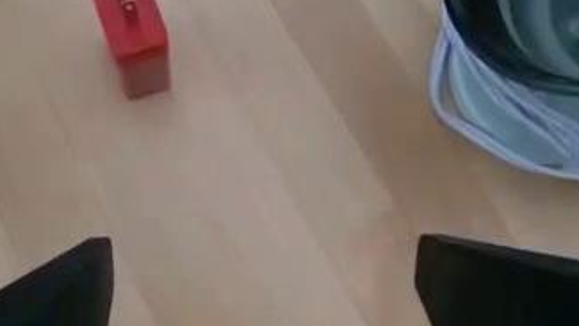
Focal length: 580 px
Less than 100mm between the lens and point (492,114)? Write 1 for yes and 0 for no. 0
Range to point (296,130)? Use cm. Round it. about 32cm
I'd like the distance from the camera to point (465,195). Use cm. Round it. about 33cm
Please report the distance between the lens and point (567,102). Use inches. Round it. about 12in
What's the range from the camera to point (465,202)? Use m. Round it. about 0.33m
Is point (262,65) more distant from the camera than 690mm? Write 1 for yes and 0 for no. 0
